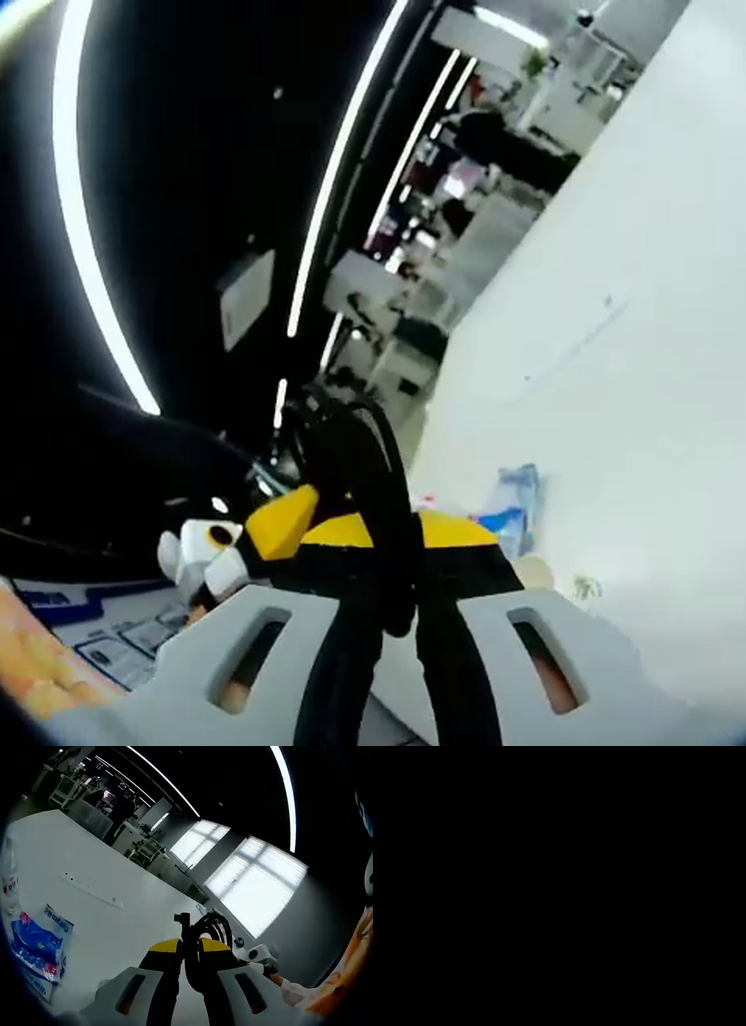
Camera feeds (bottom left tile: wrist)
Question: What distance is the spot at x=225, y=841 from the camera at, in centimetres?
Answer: 315.8 centimetres

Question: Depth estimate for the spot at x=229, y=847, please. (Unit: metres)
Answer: 3.013 metres

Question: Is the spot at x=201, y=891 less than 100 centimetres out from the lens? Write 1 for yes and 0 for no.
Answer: 0

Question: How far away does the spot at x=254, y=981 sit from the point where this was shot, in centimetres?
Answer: 4.4 centimetres

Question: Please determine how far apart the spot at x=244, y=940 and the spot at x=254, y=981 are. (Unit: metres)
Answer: 2.261 metres

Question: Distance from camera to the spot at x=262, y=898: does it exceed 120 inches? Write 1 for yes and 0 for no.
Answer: 0

